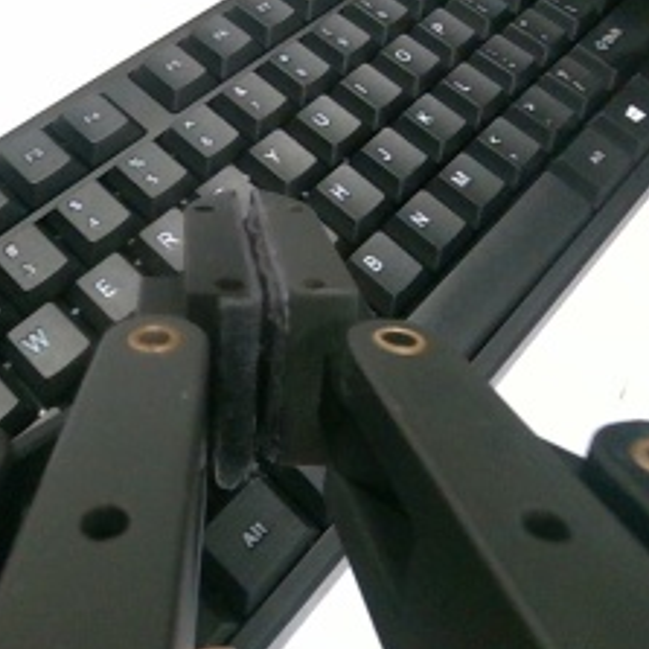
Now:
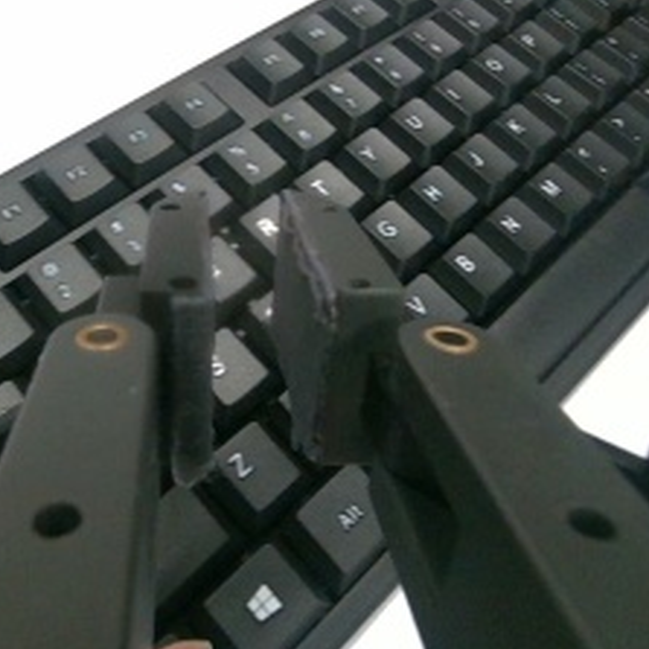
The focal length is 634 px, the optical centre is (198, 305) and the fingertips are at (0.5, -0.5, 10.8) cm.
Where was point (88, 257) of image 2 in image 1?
out of view
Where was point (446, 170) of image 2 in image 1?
[353, 167]
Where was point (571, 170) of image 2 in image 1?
[482, 159]
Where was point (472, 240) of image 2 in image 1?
[381, 237]
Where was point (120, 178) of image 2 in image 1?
[17, 200]
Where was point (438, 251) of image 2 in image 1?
[346, 252]
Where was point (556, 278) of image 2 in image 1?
[467, 272]
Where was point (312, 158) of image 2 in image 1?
[215, 165]
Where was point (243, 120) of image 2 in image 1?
[144, 130]
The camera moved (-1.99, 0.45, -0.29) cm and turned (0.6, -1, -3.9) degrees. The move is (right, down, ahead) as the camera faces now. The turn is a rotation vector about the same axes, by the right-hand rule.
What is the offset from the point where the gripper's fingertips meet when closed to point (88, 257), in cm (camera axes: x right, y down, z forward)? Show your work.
In image 1: out of view, so can't triangulate
Depth by eye ≈ 14.5 cm
Right of the camera = (x - centre x) * depth / focal length = (88 - 198) * 14.5 / 634 = -2.5 cm
Down from the camera = (y - centre y) * depth / focal length = (257 - 305) * 14.5 / 634 = -1.1 cm
Offset = (right, down, depth) - fingertips = (-2.5, -1.1, 14.5) - (0.5, -0.5, 10.8) = (-3.0, -0.6, 3.7) cm
Between the fingers? no
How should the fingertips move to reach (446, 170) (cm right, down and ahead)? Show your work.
In image 1: (353, 167)
Lens distortion: small
Without the rotation = (353, 167) rotated by (-0.6, 1, 3.9) degrees = (373, 185)
Parallax in x = 373 - 446 = -73 px
Pixels from centre = 373 - 198 = 175 px
Depth = (focal length * move right - pixels from centre * move ahead) / parallax = (634 * (-1.99) - 175 * (-0.29)) / (-73) = (-1261.66 - (-50.75)) / (-73) = -1210.91 / (-73) = 16.6 cm
Right of the camera = (x - centre x) * depth / focal length = (446 - 198) * 16.6 / 634 = 6.5 cm
Down from the camera = (y - centre y) * depth / focal length = (170 - 305) * 16.6 / 634 = -3.5 cm
Offset = (right, down, depth) - fingertips = (6.5, -3.5, 16.6) - (0.5, -0.5, 10.8) = (6.0, -3.0, 5.8) cm
Between the fingers? no
